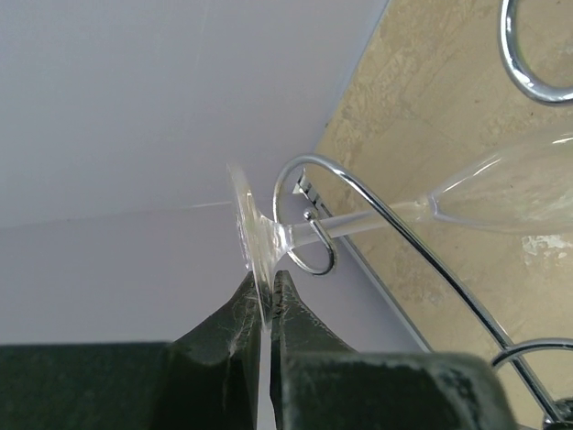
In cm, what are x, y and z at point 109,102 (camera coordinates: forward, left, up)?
(42.0, 20.8, 13.3)

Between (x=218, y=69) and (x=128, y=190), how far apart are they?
0.720ft

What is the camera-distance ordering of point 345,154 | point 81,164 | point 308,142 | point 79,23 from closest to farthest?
point 79,23, point 81,164, point 345,154, point 308,142

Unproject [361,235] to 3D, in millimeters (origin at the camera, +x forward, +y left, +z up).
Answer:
(585, -123, -33)

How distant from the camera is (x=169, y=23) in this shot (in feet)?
1.274

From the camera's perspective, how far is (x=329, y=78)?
1.816 ft

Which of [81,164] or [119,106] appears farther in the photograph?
[81,164]

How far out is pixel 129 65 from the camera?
40.1cm

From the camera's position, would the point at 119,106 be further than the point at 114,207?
No

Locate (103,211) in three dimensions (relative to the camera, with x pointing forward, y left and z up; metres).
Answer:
(0.529, 0.272, 0.005)

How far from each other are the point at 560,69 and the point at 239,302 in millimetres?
396

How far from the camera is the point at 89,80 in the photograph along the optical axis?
392 mm

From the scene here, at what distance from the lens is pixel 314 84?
0.549 meters

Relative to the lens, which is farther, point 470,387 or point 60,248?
point 60,248

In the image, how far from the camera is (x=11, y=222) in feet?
1.529

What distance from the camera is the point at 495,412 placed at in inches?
1.14

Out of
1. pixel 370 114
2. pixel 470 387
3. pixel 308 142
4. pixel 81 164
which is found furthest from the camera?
pixel 308 142

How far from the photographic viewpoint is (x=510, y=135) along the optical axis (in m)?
0.379

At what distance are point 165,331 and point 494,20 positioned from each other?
0.520 meters

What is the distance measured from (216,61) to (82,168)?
0.221m

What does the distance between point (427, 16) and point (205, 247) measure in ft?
1.446

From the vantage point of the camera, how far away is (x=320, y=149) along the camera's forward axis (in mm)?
635

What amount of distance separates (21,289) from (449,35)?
59.0 cm
